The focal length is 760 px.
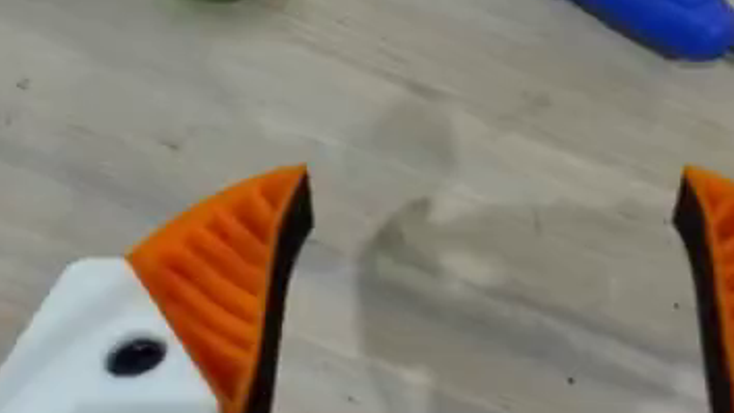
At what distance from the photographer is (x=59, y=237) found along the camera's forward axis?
0.432 meters

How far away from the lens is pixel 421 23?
41.8cm

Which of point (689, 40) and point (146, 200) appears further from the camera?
point (146, 200)

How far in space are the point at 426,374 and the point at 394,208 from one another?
0.091 metres

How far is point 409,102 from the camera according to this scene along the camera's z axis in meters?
0.419

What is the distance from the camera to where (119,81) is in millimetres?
429

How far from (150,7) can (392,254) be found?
19.0cm

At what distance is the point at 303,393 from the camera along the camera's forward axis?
42.3cm

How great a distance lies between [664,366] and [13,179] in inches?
14.40

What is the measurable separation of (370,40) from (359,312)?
14.9 centimetres

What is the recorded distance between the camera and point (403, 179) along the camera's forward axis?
1.375 ft

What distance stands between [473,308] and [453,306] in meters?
0.011

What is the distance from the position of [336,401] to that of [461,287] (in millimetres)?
89

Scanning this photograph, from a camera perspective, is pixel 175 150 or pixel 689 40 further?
pixel 175 150

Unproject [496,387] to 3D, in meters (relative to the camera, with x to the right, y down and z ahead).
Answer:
(0.071, 0.098, 0.416)

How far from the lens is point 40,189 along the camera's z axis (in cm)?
43.2

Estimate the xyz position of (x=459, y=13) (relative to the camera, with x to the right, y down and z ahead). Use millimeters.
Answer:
(52, -109, 417)

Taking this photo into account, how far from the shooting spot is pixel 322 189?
1.386 feet

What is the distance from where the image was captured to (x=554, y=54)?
413 millimetres

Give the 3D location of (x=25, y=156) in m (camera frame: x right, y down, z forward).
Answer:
(-0.180, -0.028, 0.433)
